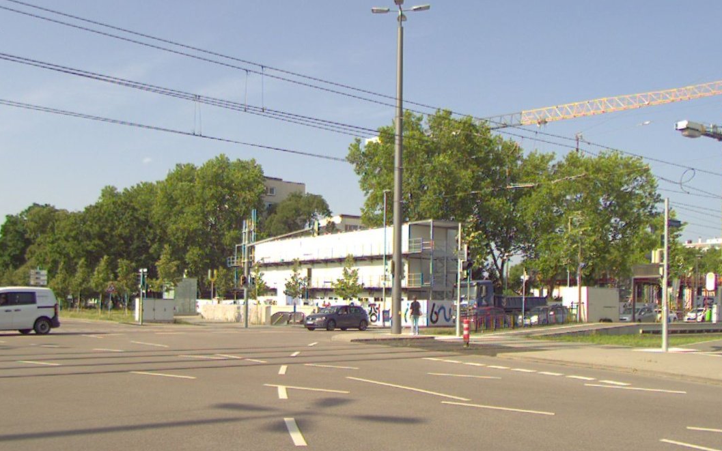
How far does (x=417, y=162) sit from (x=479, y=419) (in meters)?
67.0

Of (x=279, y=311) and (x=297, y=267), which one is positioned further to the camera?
(x=297, y=267)

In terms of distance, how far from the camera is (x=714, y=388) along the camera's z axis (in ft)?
40.2

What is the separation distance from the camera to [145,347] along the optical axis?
1680 centimetres

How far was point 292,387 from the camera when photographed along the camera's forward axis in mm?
10250

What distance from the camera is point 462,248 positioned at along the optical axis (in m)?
28.6

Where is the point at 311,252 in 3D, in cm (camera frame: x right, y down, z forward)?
(-539, 281, 7122)

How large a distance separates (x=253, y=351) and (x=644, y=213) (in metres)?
73.1

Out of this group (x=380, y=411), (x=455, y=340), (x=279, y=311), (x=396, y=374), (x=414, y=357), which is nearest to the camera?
(x=380, y=411)

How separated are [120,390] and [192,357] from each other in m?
4.92

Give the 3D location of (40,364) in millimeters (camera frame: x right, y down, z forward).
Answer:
(-6137, 2540, 12217)

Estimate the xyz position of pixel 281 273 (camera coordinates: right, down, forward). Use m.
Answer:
(-9.18, 5.22, 75.89)

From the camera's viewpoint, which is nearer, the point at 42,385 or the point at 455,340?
the point at 42,385

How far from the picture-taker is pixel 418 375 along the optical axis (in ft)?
40.5

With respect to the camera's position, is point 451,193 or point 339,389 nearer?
point 339,389

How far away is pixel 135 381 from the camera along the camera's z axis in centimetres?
1039

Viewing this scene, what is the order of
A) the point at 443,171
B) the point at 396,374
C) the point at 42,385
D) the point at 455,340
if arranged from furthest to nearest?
1. the point at 443,171
2. the point at 455,340
3. the point at 396,374
4. the point at 42,385

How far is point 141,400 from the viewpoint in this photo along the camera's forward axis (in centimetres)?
849

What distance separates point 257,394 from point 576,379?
6184mm

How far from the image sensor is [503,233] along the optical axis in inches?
3017

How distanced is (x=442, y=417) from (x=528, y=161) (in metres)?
71.4

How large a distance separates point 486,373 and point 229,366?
4970mm

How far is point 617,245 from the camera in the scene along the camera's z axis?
74.6 m
